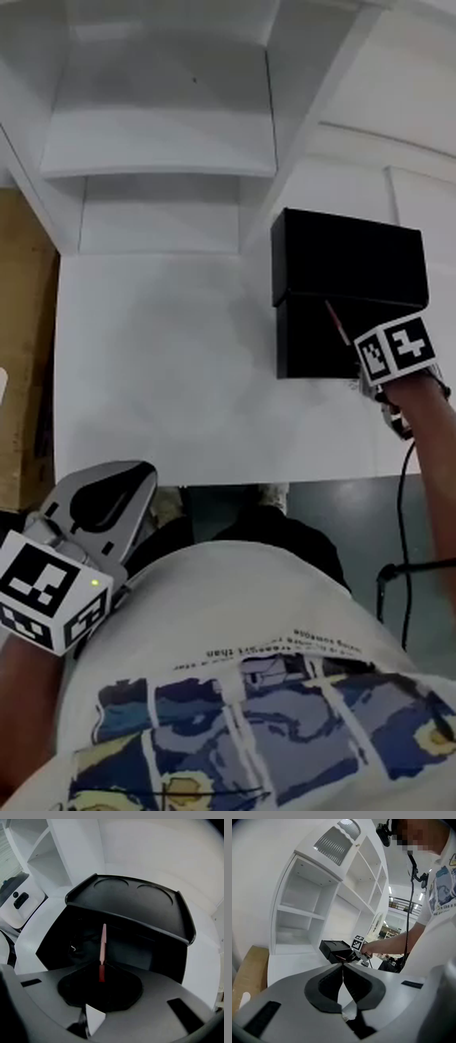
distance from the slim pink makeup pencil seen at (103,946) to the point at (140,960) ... 7.9 cm
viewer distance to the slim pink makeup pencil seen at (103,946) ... 12.3 cm
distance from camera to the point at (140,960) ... 12.5 cm
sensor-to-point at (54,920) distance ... 17.9 cm
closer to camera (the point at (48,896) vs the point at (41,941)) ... the point at (41,941)
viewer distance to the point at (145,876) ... 24.1 cm
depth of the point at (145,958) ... 12.7 cm
